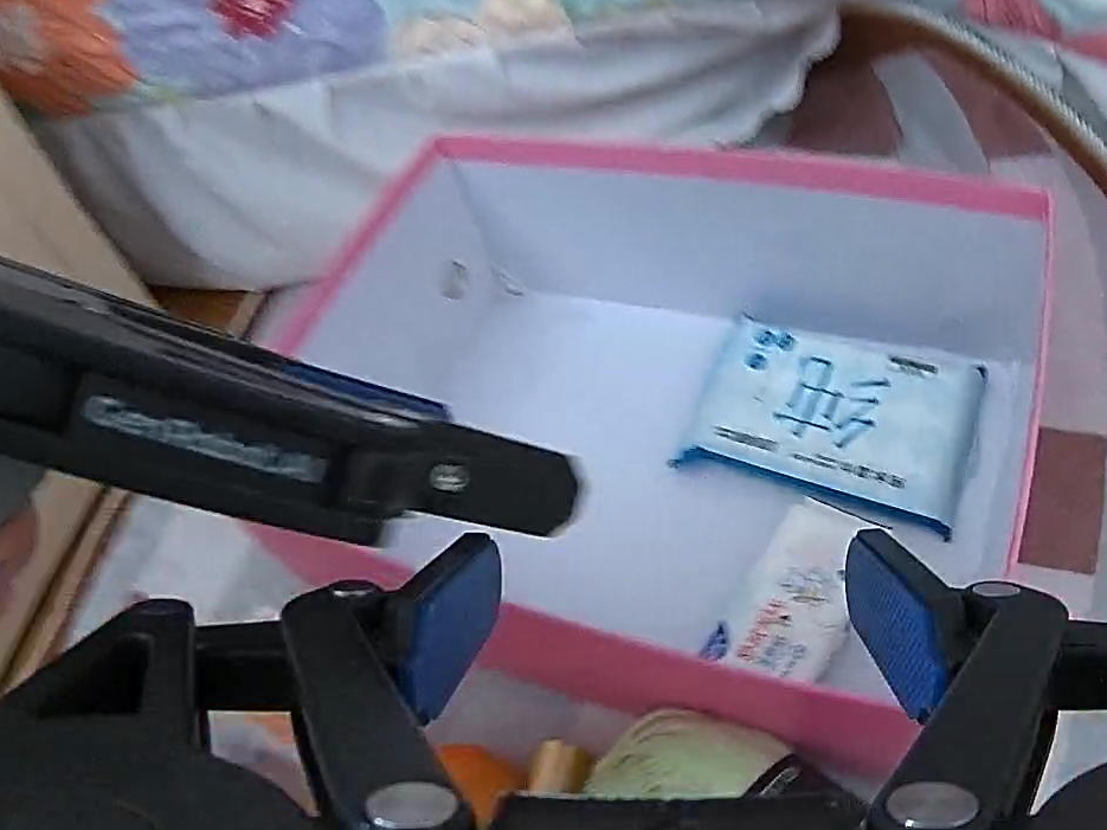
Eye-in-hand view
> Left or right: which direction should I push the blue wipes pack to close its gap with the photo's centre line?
Left.
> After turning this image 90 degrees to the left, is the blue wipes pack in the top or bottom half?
Top.
